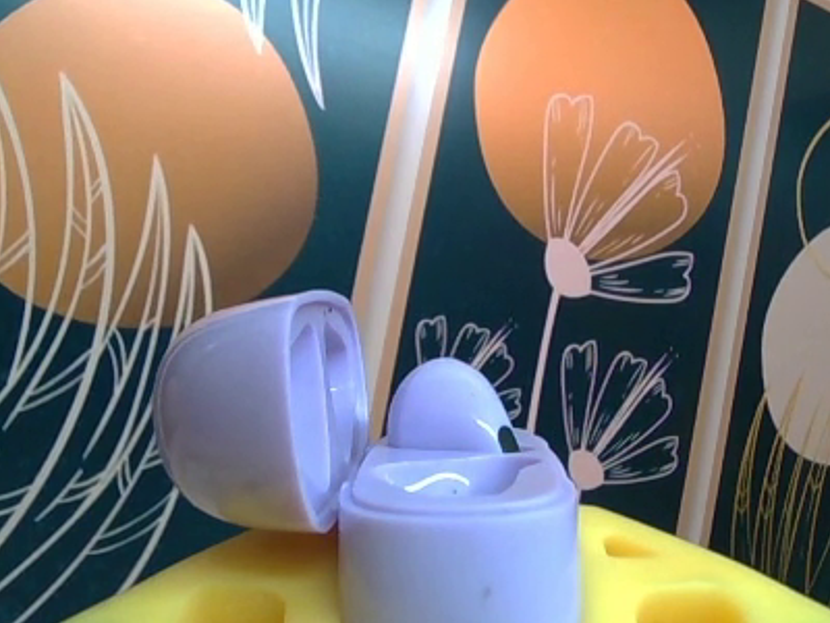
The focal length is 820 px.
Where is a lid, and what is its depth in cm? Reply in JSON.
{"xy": [260, 401], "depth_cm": 7.0}
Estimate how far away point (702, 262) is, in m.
0.748
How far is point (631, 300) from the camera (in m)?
0.711
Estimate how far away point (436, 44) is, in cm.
61.9
